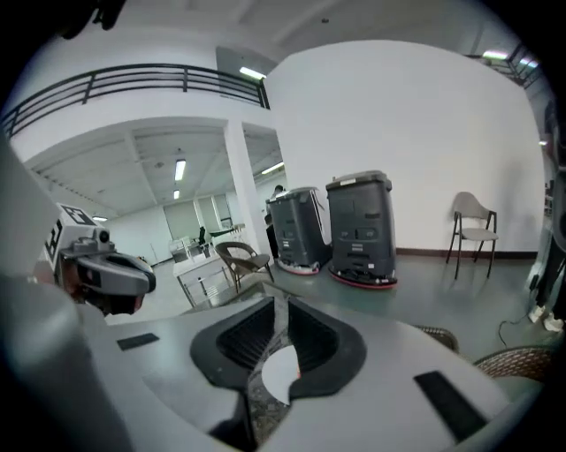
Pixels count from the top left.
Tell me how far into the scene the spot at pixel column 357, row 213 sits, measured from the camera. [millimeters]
Its depth is about 1025 millimeters.
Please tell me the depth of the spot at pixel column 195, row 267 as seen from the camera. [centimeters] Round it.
Maybe 140 centimeters.
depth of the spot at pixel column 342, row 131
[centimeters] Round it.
143 centimeters, roughly.
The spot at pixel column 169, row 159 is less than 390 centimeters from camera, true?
Yes.
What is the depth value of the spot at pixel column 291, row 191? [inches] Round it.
It's 60 inches away.
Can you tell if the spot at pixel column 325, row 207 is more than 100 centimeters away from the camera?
Yes.
